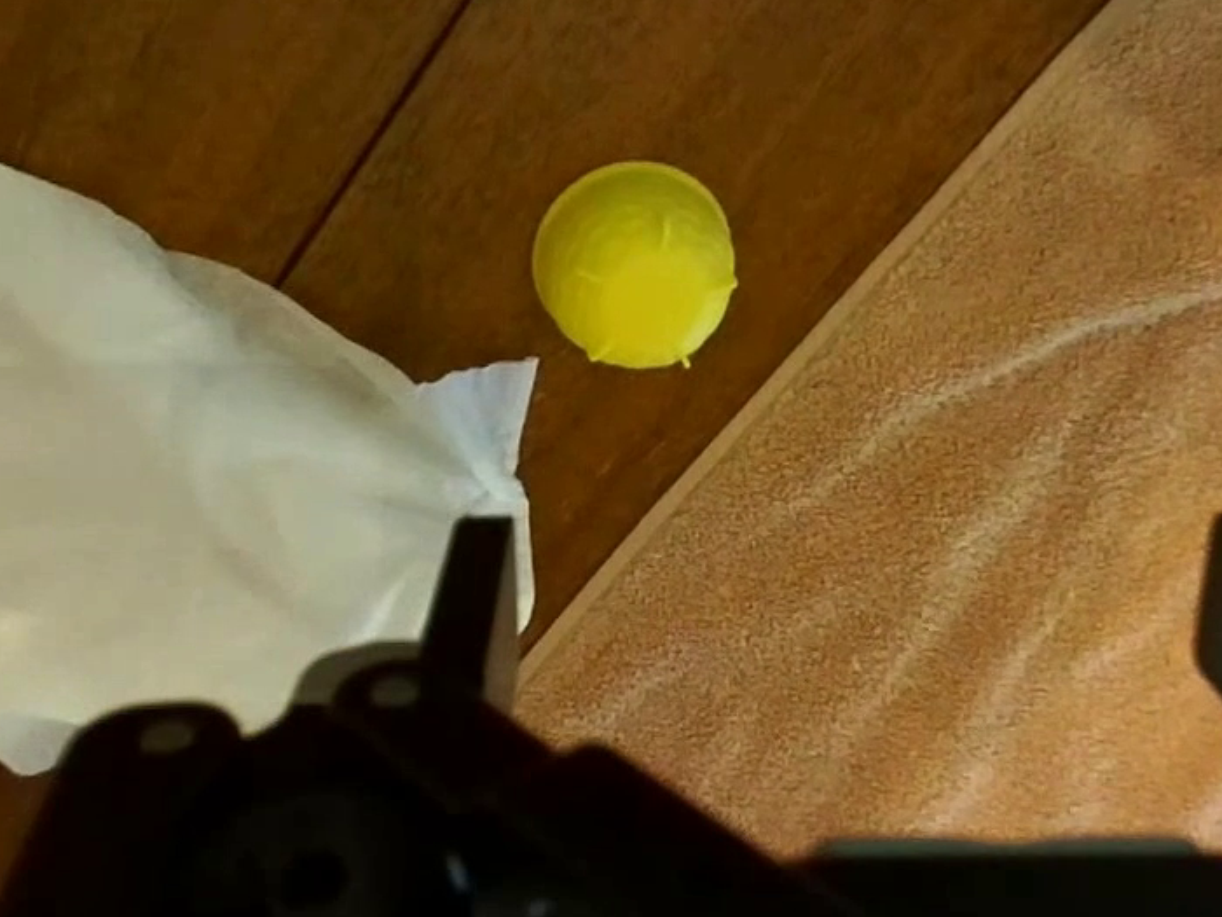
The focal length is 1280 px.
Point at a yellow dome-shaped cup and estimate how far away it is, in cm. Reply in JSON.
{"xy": [634, 266], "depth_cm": 34.6}
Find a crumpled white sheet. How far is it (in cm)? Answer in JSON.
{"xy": [159, 449], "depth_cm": 36.3}
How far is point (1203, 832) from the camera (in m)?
0.534
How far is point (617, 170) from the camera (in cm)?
36.3
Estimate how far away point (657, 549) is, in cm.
42.8
